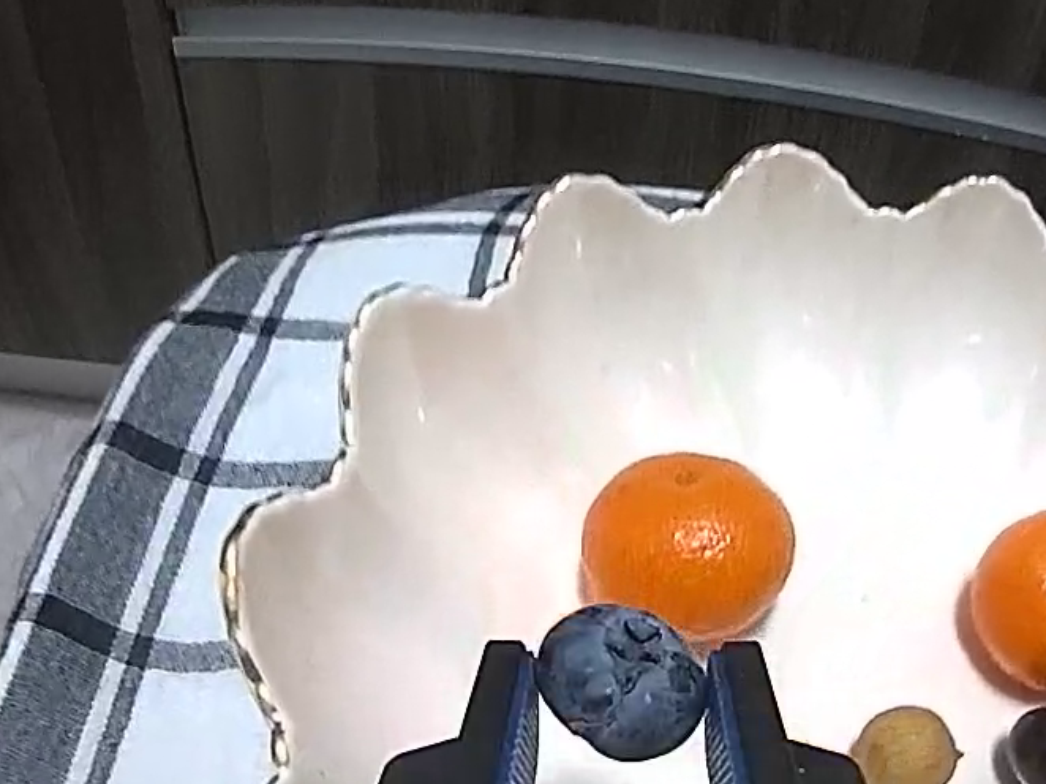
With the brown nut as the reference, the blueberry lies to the left in the picture.
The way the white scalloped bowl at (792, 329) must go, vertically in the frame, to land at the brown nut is down.
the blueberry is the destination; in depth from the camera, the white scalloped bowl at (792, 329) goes closer
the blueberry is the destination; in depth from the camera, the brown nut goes closer
